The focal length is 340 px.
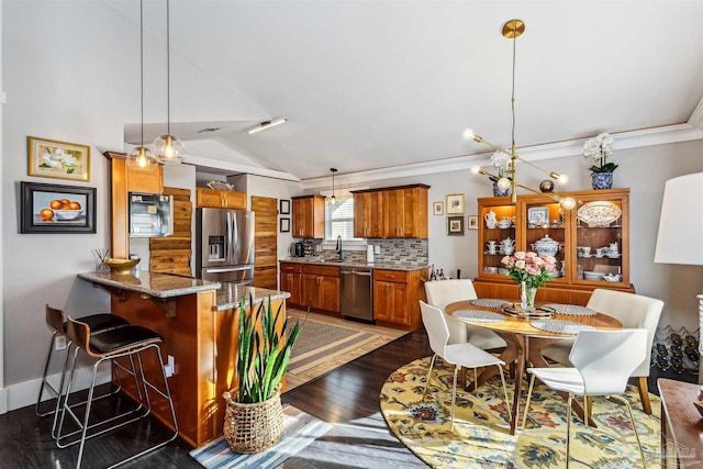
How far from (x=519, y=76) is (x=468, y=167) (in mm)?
1719

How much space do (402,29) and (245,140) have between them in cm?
324

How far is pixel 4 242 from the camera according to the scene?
2674 millimetres

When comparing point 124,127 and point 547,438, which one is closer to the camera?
point 547,438

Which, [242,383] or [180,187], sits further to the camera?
[180,187]

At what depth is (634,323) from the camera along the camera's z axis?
2645 mm

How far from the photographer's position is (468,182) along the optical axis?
15.8ft

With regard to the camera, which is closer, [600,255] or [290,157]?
[600,255]

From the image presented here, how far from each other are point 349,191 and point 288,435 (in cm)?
431

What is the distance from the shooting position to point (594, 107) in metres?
3.37

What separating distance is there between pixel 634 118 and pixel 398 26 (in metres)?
2.55

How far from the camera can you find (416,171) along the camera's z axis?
5.30 m

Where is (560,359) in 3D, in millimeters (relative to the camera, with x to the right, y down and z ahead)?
(1650, 988, 2707)

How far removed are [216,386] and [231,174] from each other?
171 inches

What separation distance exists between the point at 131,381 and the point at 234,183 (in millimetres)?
3854

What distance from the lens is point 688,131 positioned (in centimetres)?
339

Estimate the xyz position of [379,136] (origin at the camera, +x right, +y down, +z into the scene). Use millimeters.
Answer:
(378, -1318, 4629)

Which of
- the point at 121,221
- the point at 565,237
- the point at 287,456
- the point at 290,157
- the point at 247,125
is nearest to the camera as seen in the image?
the point at 287,456

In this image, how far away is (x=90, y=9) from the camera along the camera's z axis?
10.3 ft

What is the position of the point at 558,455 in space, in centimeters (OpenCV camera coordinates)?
(125, 133, 207)

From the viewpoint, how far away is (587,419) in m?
2.38

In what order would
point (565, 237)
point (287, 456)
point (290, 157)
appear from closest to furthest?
point (287, 456), point (565, 237), point (290, 157)

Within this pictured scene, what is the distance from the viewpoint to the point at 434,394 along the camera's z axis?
9.36 ft
